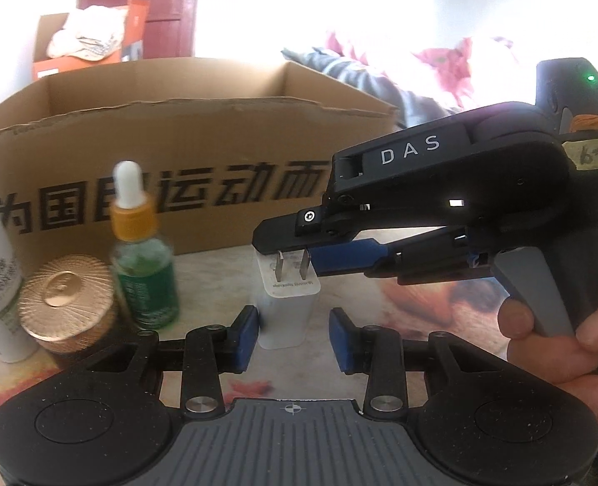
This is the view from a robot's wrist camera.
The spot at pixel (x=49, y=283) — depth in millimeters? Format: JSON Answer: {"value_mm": 115}
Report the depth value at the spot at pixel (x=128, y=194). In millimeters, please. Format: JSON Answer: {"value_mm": 112}
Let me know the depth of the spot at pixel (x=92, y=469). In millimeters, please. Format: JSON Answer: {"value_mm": 35}
